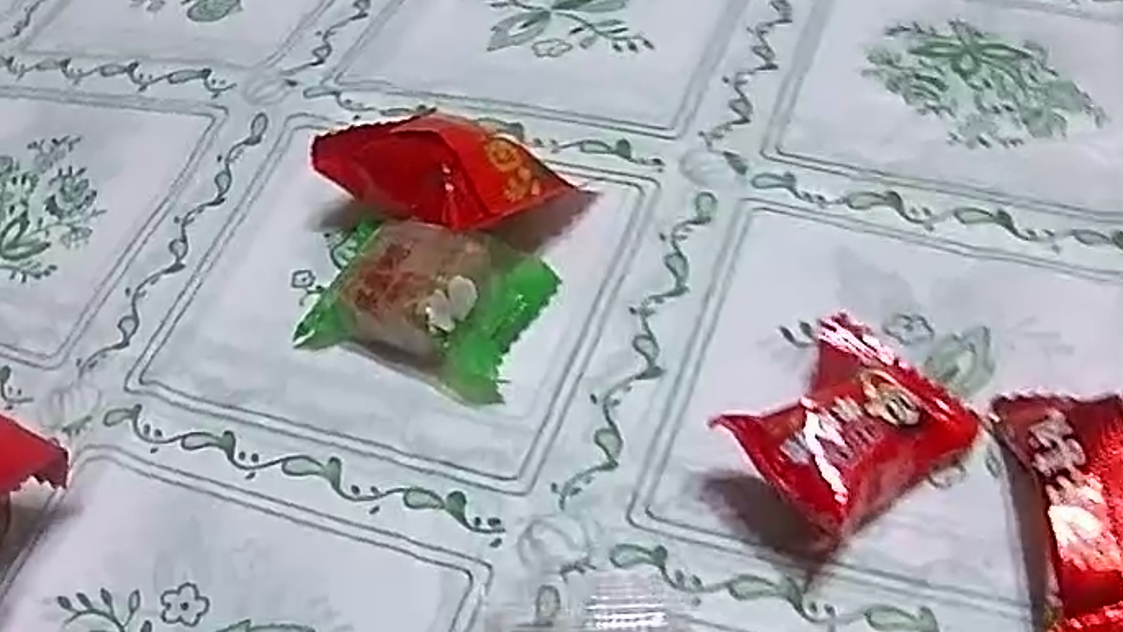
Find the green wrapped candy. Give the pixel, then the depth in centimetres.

426,302, 20.7 cm

